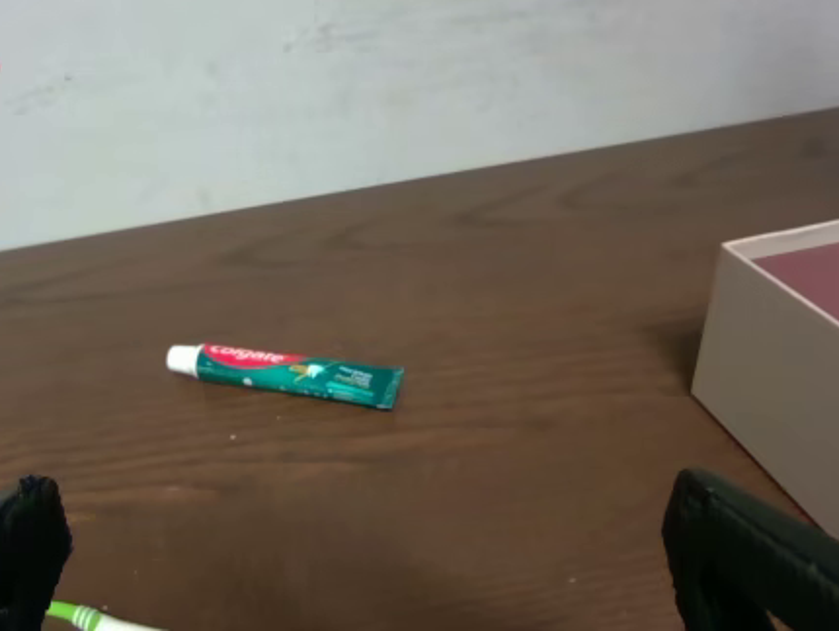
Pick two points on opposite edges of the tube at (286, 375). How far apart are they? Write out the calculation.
Actual size ≈ 14.6 cm
Edges: (166, 360), (397, 389)
Size in pixels = √((397 − 166)² + (389 − 360)²) = 233 px
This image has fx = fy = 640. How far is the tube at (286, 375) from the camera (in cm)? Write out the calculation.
Distance from the camera = focal length × actual size / size in pixels = 640 × 14.6 / 233 = 40.1 cm
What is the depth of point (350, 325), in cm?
43.5
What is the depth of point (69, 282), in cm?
53.8
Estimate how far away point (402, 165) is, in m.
0.622
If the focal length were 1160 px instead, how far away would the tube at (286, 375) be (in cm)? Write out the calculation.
Distance from the camera = focal length × actual size / size in pixels = 1160 × 14.6 / 233 = 72.7 cm
